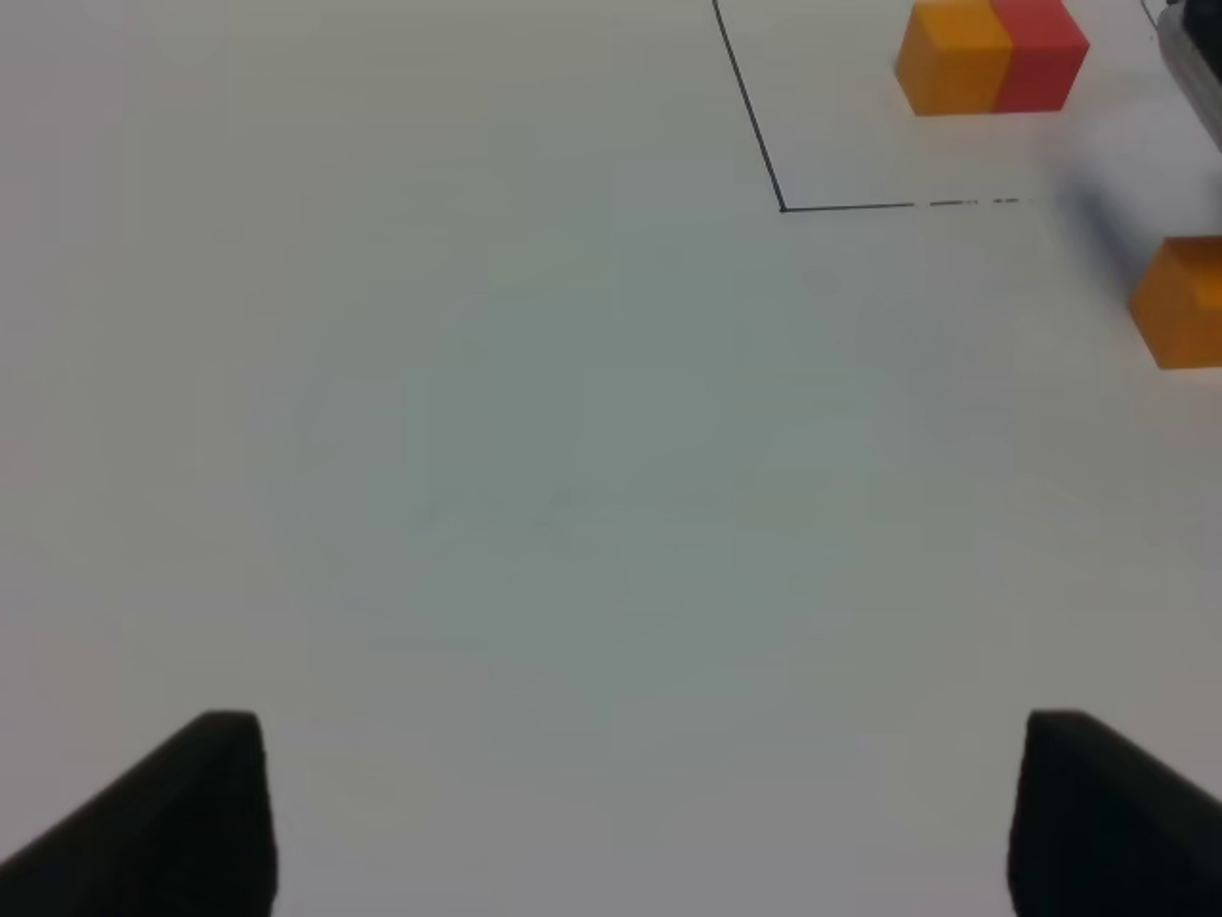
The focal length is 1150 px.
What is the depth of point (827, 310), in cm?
47.9
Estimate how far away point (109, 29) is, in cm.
56.2
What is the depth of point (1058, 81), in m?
0.571
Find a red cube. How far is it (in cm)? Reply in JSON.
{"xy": [1051, 42], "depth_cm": 55.7}
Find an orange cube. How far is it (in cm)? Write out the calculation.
Location: (951, 65)
Opposite edges: (898, 58), (1011, 58)
Apparent span = 1011 - 898 = 113 px
Real span ≈ 5.6 cm
Distance = focal length * real span / apparent span = 1150 * 5.6 / 113 = 57.0 cm
